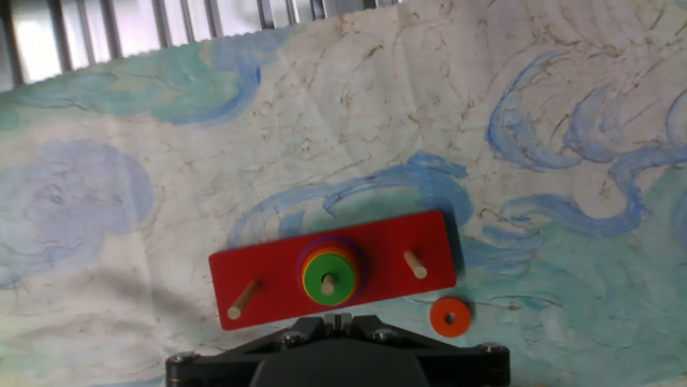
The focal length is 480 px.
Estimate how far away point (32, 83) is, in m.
0.37
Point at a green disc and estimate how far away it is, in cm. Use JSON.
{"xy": [327, 263], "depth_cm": 32.9}
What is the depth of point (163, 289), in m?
0.37
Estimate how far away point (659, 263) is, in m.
0.37
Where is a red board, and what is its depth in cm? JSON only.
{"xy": [261, 262], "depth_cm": 36.3}
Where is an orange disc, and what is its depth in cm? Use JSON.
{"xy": [449, 313], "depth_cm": 36.8}
